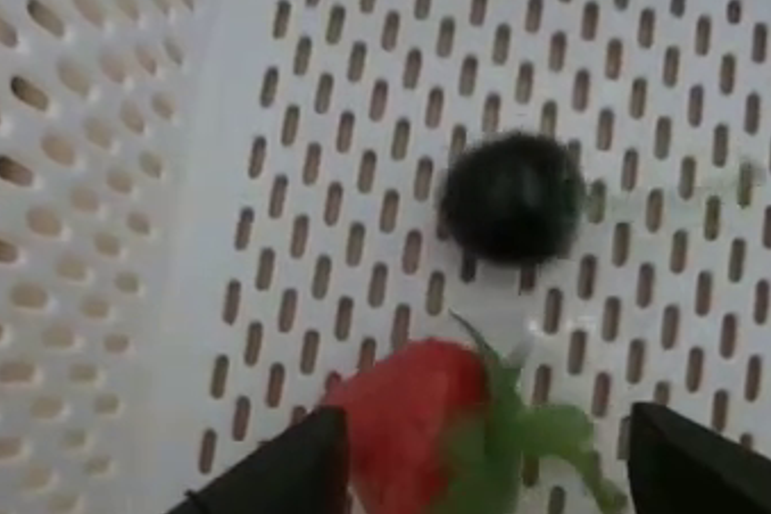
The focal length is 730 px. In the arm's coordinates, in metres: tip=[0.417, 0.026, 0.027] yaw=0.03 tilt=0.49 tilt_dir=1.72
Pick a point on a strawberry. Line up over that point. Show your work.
Strawberry: pixel (444, 430)
Going straight down, the gripper lands at: (481, 430)
Offset right in the picture: about -0.007 m
Offset up in the picture: about 0.000 m
Picture right, in the arm's axes = (cos(yaw), sin(yaw)) = (cos(0.03), sin(0.03)) = (1.000, 0.030)
Picture up, in the arm's axes = (-sin(yaw), cos(yaw)) = (-0.030, 1.000)
Move = offset right * picture right + offset up * picture up = -0.007 * (1.000, 0.030) + 0.000 * (-0.030, 1.000) = (-0.007, 0.000) m
Target = tip + move = (0.417, 0.026) + (-0.007, 0.000) = (0.410, 0.026) m
Distance to move = sqrt((-0.007)^2 + 0.000^2) = 0.007 m
Lined up to begin with (within 0.02 m)? 0.007 < 0.02, so yes
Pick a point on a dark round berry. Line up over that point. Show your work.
Dark round berry: pixel (510, 205)
Going straight down, the gripper lands at: (481, 430)
Offset right in the picture: about 0.005 m
Offset up in the picture: about 0.043 m
Picture right, in the arm's axes = (cos(yaw), sin(yaw)) = (cos(0.03), sin(0.03)) = (1.000, 0.030)
Picture up, in the arm's axes = (-sin(yaw), cos(yaw)) = (-0.030, 1.000)
Move = offset right * picture right + offset up * picture up = 0.005 * (1.000, 0.030) + 0.043 * (-0.030, 1.000) = (0.004, 0.043) m
Target = tip + move = (0.417, 0.026) + (0.004, 0.043) = (0.421, 0.069) m
Distance to move = sqrt(0.004^2 + 0.043^2) = 0.043 m
Lined up to begin with (within 0.02 m)? 0.043 >= 0.02, so no
